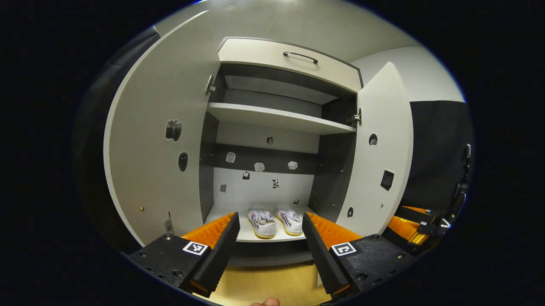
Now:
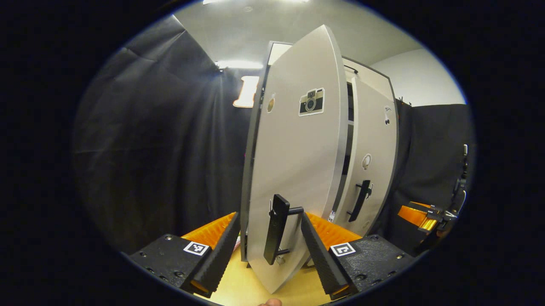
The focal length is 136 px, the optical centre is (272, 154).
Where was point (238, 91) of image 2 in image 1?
hidden
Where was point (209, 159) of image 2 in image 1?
hidden
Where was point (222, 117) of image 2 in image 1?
hidden
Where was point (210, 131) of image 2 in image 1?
hidden
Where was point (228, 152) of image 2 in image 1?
hidden
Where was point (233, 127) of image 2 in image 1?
hidden
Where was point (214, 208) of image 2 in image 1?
hidden
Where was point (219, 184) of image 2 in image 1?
hidden
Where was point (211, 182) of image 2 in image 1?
hidden
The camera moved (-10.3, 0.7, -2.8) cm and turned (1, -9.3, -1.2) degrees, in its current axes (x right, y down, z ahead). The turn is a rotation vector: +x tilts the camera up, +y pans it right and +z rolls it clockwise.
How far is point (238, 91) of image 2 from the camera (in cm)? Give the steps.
Match in image 1: hidden, so can't triangulate
Depth: about 78.7 cm
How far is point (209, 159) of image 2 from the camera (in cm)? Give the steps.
Match in image 1: hidden, so can't triangulate
Depth: about 78.0 cm
